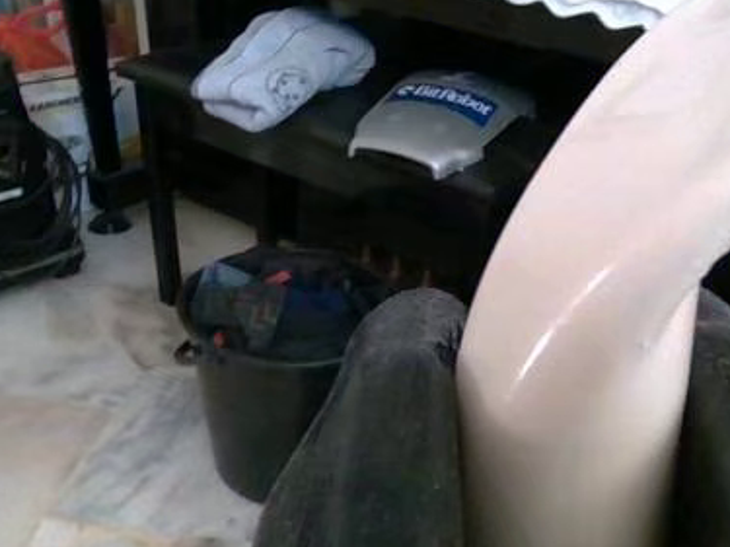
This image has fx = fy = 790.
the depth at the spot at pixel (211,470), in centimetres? 113.8
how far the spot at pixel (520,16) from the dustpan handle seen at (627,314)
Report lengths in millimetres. 926
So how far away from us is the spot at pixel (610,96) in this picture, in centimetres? 6.7
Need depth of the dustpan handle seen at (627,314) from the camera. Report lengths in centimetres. 5.7
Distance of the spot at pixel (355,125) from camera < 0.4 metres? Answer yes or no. No.
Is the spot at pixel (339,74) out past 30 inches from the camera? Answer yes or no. Yes.
